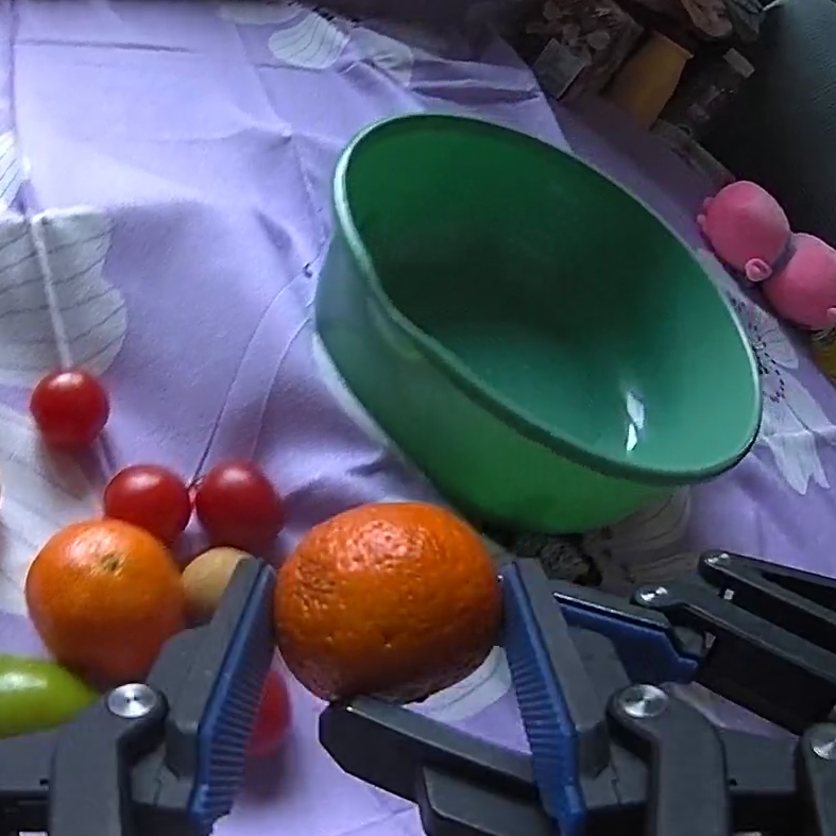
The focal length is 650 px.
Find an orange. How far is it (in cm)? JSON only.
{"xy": [388, 599], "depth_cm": 10.3}
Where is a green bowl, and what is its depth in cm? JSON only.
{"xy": [517, 321], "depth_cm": 34.0}
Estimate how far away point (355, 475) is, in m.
0.212
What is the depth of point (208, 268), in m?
0.246
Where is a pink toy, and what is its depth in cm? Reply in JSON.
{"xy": [801, 273], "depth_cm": 53.2}
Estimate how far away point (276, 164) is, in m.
0.329
